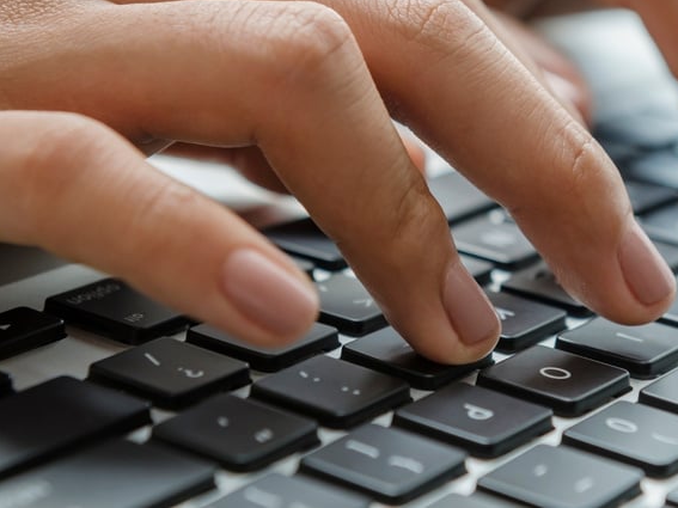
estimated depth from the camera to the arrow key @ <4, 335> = 9 inches.
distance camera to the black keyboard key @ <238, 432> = 8 inches.
